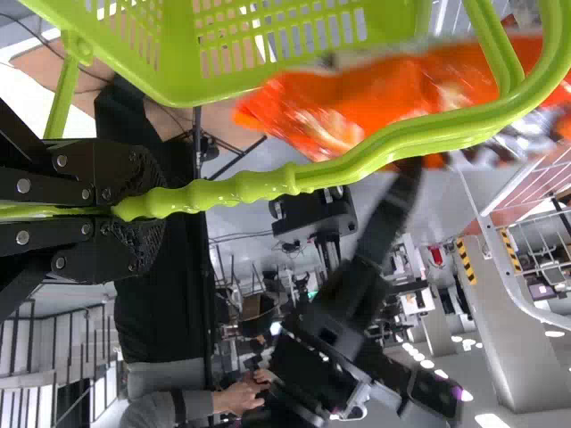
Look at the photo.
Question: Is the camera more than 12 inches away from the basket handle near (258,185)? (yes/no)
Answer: No.

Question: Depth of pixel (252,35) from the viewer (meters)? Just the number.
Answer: 0.364

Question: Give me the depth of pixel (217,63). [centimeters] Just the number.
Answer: 37.2

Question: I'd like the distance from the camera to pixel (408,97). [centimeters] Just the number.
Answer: 22.0

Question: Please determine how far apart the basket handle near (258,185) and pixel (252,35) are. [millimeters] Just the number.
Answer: 277

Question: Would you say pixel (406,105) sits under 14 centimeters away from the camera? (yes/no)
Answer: No.

